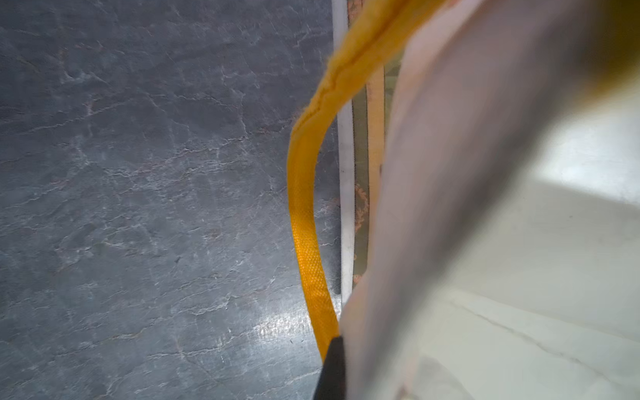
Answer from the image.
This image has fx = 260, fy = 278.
- I wonder if the spot at (382, 384) is further away from the camera than the spot at (105, 351). Answer yes or no.
- No
- Determine the distance from the spot at (263, 57) to the spot at (243, 263). Tell me briefly.
- Roughly 0.212 m.
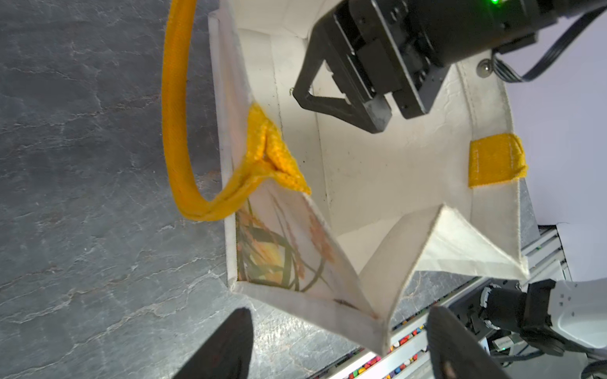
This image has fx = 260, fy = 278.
- I wonder if the spot at (128, 373) is further away from the camera than the spot at (508, 293). Answer yes or no.
- No
- Determine the distance from the spot at (554, 330) to the spot at (22, 110). Tell me briefly.
- Roughly 0.633 m.
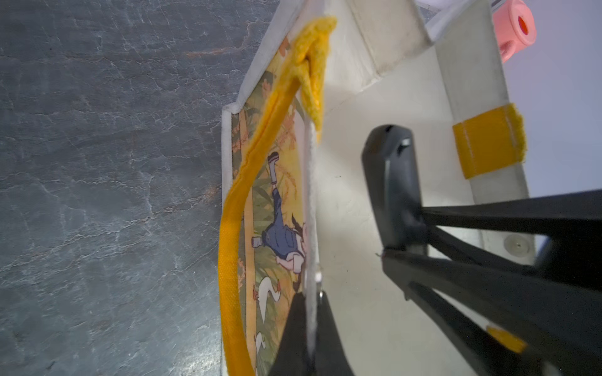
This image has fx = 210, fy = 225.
- I wonder if the spot at (121, 247) is further away from the camera than the spot at (185, 43). Answer yes or no.
- No
- Determine the distance from the spot at (100, 116) to the spot at (121, 247). Tell me briefly.
- Roughly 0.134 m.
